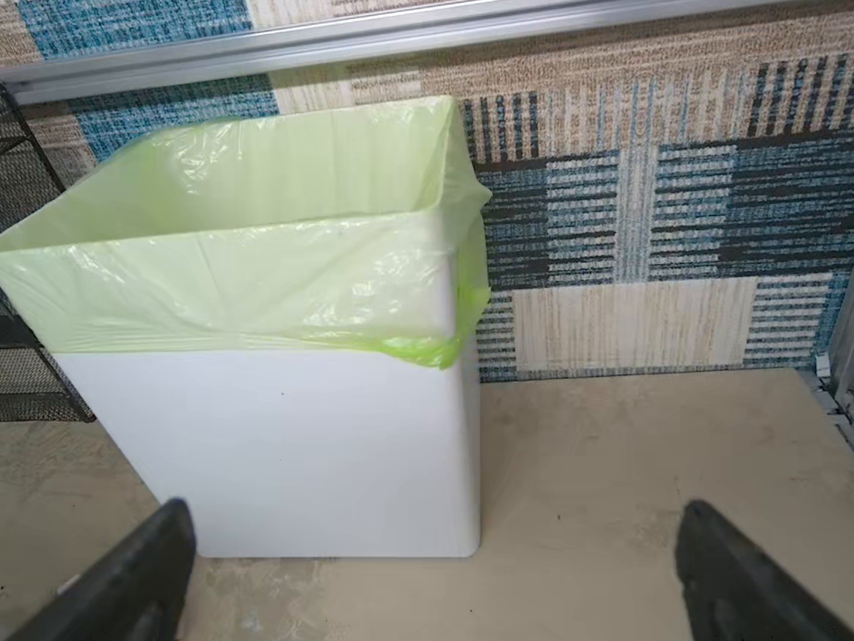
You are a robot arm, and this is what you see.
Which way — left or right — should the gripper slide to avoid the bin located at (247, 285)? Format: JSON Answer: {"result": "right"}
Determine whether the pale green bag located at (281, 230) lies to the right or left of the gripper in image coordinates. Format: JSON Answer: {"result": "left"}
Would a 40 cm forward shift leave the gripper's fingertips beyond the bin located at (247, 285)? Format: JSON Answer: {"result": true}
